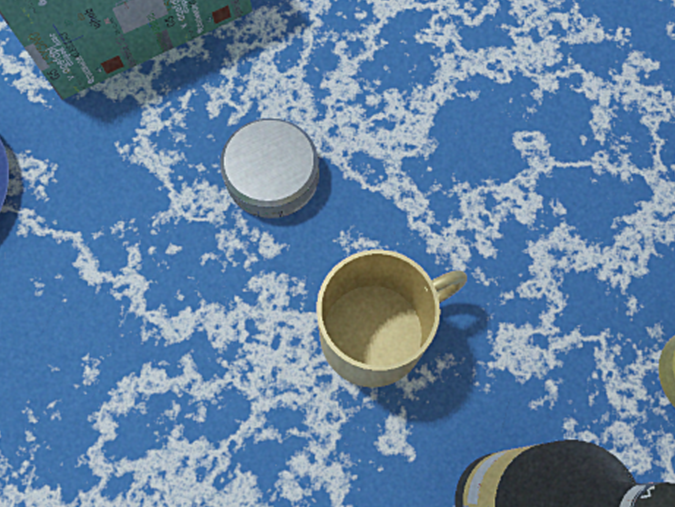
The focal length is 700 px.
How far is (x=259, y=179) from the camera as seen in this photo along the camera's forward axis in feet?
1.977

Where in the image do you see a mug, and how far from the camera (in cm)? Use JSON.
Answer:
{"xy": [379, 315], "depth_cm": 59.7}

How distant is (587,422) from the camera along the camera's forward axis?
0.573 metres

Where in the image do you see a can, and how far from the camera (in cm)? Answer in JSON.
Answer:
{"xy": [270, 167], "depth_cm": 60.6}

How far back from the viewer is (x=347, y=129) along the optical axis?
25.85 inches

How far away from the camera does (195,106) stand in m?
0.664

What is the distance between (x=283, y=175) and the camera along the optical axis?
0.604 metres

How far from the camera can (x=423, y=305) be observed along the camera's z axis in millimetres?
556

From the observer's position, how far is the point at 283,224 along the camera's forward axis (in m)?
0.627

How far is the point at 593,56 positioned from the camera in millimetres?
683
